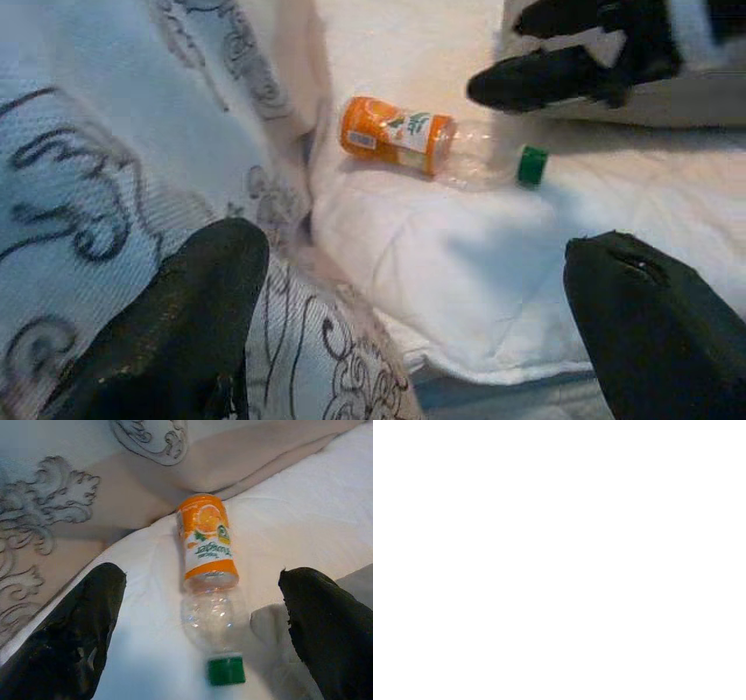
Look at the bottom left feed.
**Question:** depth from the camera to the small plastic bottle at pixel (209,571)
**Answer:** The distance between the lens and the small plastic bottle at pixel (209,571) is 22.5 centimetres.

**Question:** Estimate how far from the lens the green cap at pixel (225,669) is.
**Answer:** Seen from the camera, the green cap at pixel (225,669) lies at a depth of 20.6 centimetres.

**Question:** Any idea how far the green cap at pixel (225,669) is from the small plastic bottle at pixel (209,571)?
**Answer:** The real-world distance between the green cap at pixel (225,669) and the small plastic bottle at pixel (209,571) is approximately 8.7 centimetres.

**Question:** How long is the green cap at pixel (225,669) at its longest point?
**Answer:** Based on the photo, the length of the green cap at pixel (225,669) is estimated at 3.2 centimetres.

